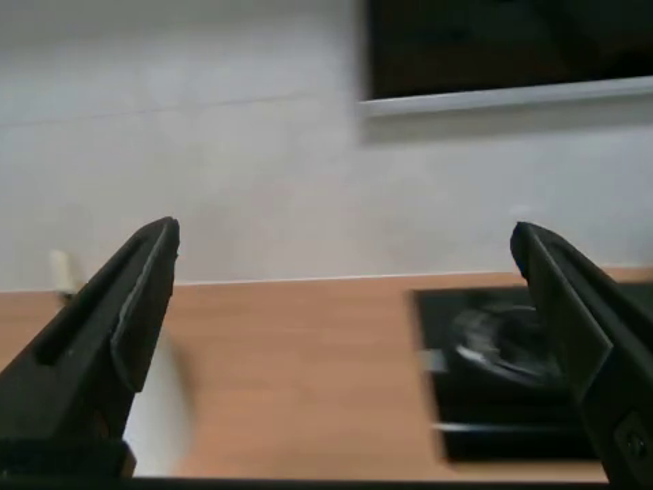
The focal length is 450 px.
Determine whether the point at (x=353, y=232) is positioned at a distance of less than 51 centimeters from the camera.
no
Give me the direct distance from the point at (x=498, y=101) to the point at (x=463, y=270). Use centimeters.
38.0
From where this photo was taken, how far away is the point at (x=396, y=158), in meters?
0.869
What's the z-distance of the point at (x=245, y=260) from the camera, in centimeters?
99.2
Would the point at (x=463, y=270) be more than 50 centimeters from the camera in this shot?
yes
